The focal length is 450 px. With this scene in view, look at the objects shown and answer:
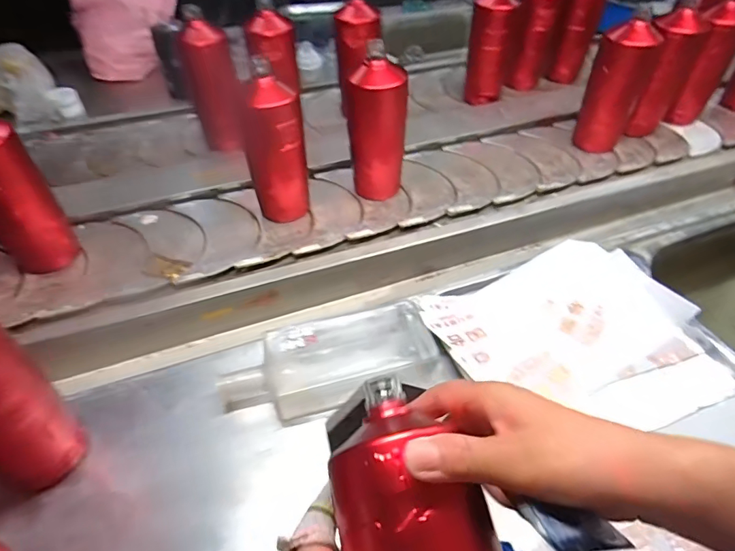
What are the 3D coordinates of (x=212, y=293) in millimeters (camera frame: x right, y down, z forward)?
(-192, 22, 560)

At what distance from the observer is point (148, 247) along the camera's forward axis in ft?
2.00

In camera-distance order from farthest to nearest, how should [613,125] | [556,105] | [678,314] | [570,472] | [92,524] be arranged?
[556,105] > [613,125] > [678,314] > [92,524] > [570,472]

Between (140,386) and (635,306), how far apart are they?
0.57 meters

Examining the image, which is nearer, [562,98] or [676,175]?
[676,175]

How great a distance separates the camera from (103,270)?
0.58 meters

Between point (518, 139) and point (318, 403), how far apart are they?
0.58 m

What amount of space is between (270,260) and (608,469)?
45.6 centimetres

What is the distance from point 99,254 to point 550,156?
69.2 centimetres

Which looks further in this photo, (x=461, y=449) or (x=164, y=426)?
(x=164, y=426)

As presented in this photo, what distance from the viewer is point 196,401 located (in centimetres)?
47.5

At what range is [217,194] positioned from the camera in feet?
2.24

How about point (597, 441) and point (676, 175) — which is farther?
point (676, 175)

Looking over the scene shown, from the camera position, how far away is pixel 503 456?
21.2 cm

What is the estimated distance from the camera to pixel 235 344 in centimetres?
54.5

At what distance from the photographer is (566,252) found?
1.954ft

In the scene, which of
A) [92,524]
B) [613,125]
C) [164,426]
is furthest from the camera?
[613,125]

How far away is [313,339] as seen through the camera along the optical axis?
465 millimetres

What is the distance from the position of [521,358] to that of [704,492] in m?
0.30

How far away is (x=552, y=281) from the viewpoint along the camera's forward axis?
571 mm

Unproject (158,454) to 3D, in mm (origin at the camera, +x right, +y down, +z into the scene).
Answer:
(-201, 171, 434)

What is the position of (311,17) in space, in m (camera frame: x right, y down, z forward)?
(-0.154, -0.710, 1.244)

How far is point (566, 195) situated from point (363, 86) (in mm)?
335
